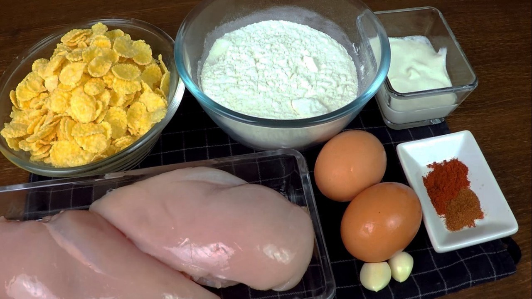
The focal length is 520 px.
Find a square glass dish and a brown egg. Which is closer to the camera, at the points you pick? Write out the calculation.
Square glass dish: at (429, 98), depth ≈ 40.3 cm
Brown egg: at (381, 222), depth ≈ 33.9 cm
Depths: 33.9 < 40.3
Closer: brown egg
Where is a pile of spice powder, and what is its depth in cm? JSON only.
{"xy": [452, 194], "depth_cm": 38.3}
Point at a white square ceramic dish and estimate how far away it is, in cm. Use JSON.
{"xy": [479, 185], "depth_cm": 38.9}
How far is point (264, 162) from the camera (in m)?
0.361
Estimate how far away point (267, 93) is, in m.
0.385
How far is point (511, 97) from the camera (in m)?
0.456
